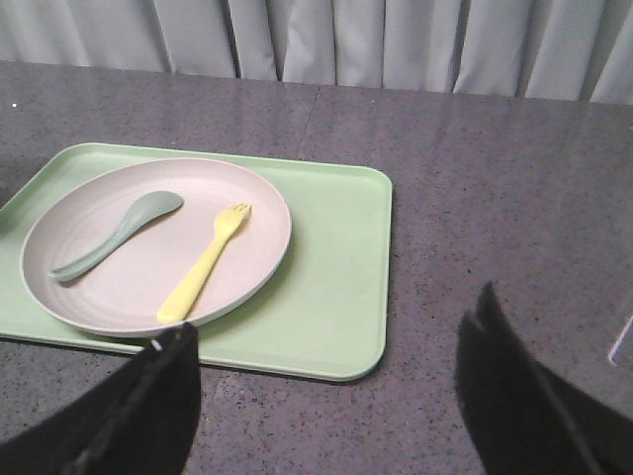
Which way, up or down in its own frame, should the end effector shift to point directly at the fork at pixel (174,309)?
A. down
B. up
A
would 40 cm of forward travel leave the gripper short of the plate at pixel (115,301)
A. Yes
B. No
B
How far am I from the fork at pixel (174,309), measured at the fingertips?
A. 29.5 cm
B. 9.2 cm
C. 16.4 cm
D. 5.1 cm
A
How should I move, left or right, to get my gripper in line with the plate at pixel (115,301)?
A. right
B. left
B
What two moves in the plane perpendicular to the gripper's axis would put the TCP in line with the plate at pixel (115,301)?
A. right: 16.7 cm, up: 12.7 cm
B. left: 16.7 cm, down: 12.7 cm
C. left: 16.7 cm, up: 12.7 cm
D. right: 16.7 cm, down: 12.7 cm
B
